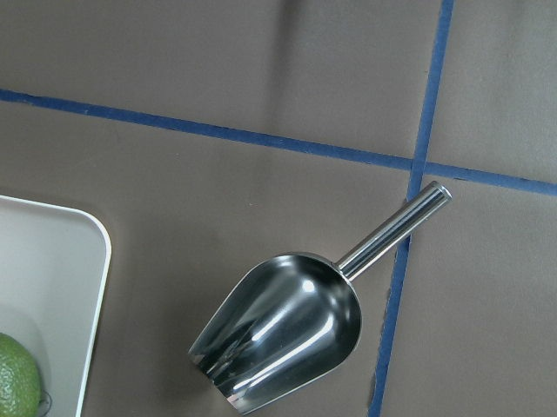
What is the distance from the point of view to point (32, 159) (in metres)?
0.35

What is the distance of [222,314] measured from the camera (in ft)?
1.03

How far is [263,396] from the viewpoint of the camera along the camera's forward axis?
316 mm

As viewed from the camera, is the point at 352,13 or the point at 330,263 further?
the point at 352,13

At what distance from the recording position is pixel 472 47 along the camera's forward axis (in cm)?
34.0

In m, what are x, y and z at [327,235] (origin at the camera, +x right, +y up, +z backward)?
(0.041, -0.024, -0.342)

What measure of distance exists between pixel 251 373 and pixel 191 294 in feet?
0.27

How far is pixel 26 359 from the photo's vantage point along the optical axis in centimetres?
32.1

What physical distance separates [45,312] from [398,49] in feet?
1.23

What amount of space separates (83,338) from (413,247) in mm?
291

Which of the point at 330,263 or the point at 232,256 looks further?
the point at 232,256

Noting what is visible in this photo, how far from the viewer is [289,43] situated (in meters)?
0.34

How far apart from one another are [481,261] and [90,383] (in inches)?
13.76

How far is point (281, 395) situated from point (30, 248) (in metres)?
0.24

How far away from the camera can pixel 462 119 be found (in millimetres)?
339

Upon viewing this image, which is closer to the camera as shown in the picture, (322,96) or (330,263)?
(330,263)

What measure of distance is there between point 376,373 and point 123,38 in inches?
14.17

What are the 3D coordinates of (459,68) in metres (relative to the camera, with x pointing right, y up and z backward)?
(0.152, 0.118, -0.340)

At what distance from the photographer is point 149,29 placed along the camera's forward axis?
1.142ft

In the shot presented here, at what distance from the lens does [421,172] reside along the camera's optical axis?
0.34 meters

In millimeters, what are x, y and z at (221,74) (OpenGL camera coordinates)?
(-50, 115, -346)
